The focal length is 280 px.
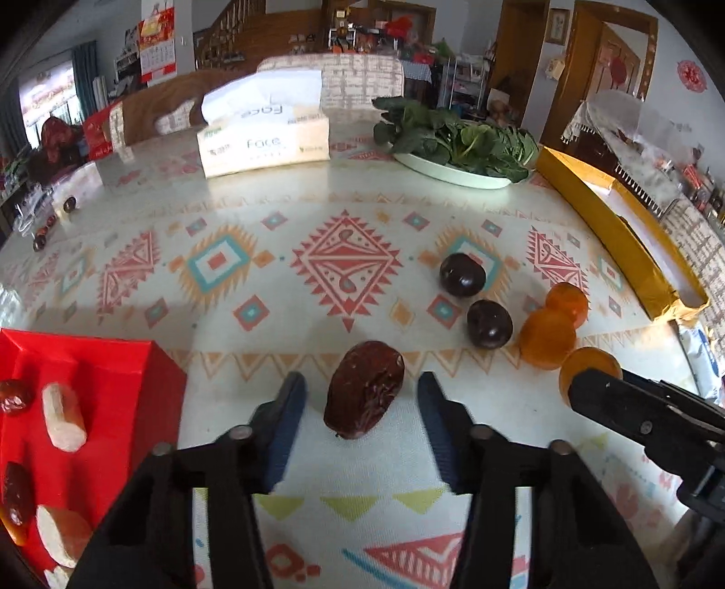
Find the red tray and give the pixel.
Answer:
(109, 408)

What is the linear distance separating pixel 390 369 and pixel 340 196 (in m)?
0.174

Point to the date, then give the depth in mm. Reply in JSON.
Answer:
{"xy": [365, 390], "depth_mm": 105}

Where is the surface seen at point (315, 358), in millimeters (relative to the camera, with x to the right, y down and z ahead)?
(-24, 27, 139)

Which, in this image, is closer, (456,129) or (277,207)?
(277,207)

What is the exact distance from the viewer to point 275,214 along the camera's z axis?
21.0cm

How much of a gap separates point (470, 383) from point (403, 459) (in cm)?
5.3

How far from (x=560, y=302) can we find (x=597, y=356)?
0.069 metres

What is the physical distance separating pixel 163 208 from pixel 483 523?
32.5 centimetres

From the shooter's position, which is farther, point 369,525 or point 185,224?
point 185,224

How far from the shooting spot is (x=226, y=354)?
0.135 metres

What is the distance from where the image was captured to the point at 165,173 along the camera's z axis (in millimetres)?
273

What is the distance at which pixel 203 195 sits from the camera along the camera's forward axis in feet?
0.756

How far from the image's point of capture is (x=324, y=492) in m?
0.099

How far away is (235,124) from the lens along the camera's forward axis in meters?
0.215

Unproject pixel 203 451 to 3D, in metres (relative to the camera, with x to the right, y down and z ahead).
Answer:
(-0.047, 0.043, 0.065)

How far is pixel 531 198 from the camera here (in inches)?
10.86

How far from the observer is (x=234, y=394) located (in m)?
0.123

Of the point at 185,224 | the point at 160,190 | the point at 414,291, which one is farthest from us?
the point at 160,190
